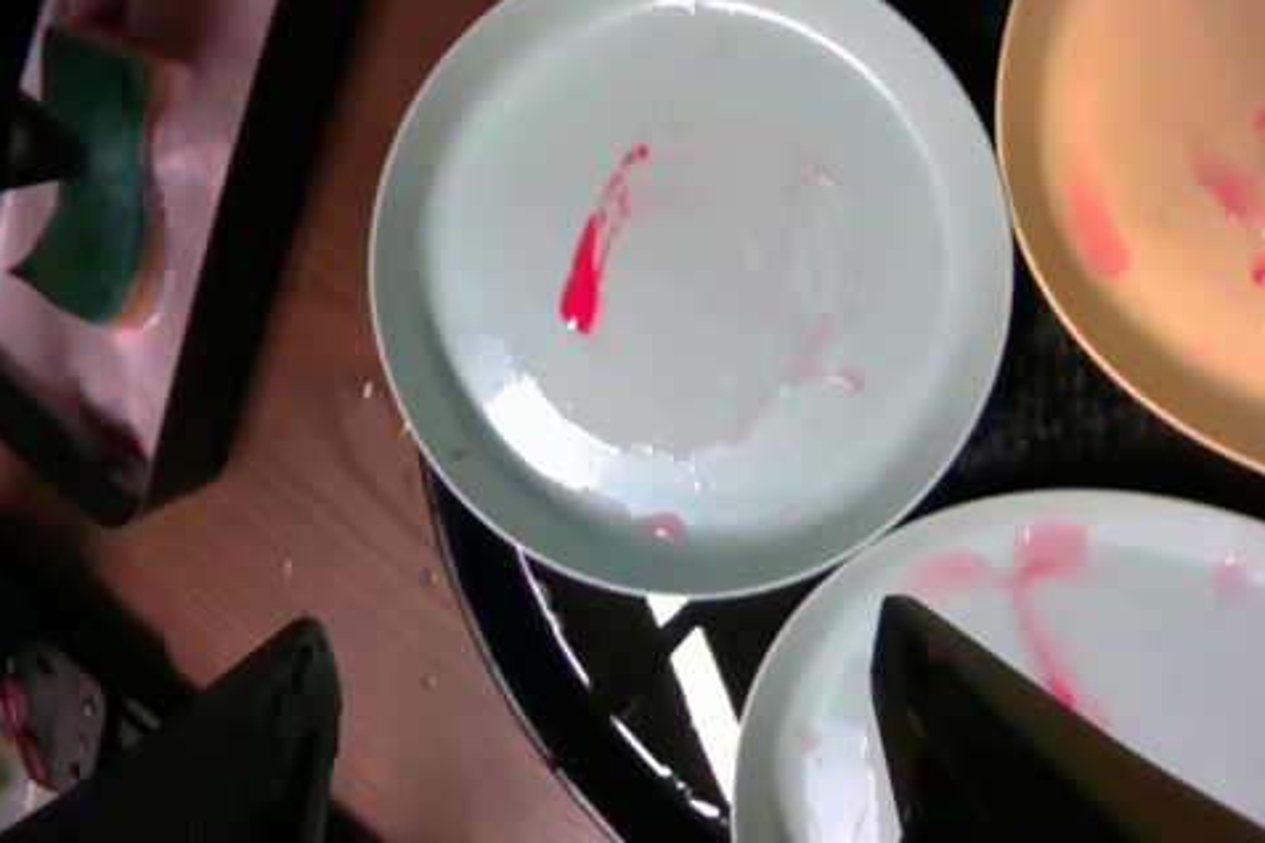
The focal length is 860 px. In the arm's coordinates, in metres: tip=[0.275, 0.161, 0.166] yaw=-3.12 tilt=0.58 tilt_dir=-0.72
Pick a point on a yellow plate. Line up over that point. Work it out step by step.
Yellow plate: pixel (1253, 155)
Where the gripper would land: (840, 462)
Error right in the picture ≈ 0.092 m
Error up in the picture ≈ 0.079 m
Picture right, in the arm's axes = (cos(yaw), sin(yaw)) = (cos(-3.12), sin(-3.12)) = (-1.000, -0.022)
Picture up, in the arm's axes = (-sin(yaw), cos(yaw)) = (0.022, -1.000)
Move = error right × picture right + error up × picture up = 0.092 × (-1.000, -0.022) + 0.079 × (0.022, -1.000) = (-0.090, -0.081) m
Target = tip + move = (0.275, 0.161) + (-0.090, -0.081) = (0.185, 0.080) m
Length of the move = √((-0.090)² + (-0.081)²) = 0.121 m
Lined up to begin with (within 0.02 m)? 0.121 ≥ 0.02, so no
